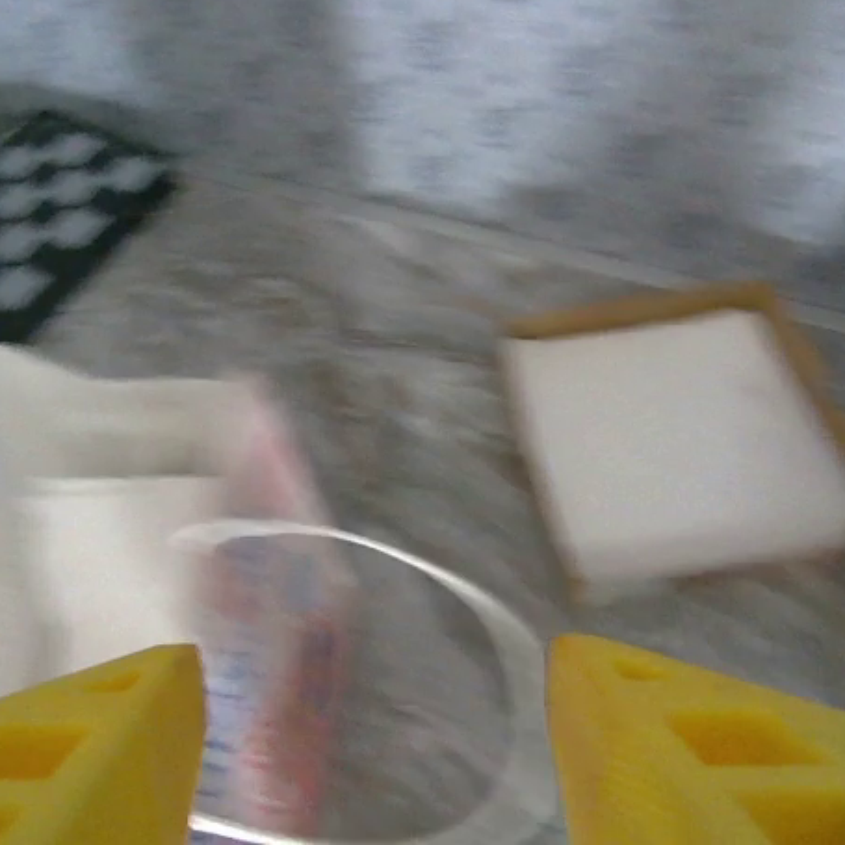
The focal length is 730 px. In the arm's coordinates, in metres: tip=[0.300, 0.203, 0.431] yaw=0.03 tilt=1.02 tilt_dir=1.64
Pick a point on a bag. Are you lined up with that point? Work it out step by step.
Bag: pixel (88, 511)
Going straight down, the gripper lands at: (431, 825)
Error right in the picture ≈ -0.121 m
Error up in the picture ≈ 0.096 m
Picture right, in the arm's axes = (cos(yaw), sin(yaw)) = (cos(0.03), sin(0.03)) = (1.000, 0.030)
Picture up, in the arm's axes = (-sin(yaw), cos(yaw)) = (-0.030, 1.000)
Move = error right × picture right + error up × picture up = -0.121 × (1.000, 0.030) + 0.096 × (-0.030, 1.000) = (-0.124, 0.092) m
Target = tip + move = (0.300, 0.203) + (-0.124, 0.092) = (0.176, 0.295) m
Distance to move = √((-0.124)² + 0.092²) = 0.154 m
Lined up (within 0.02 m)? 0.154 ≥ 0.02, so no
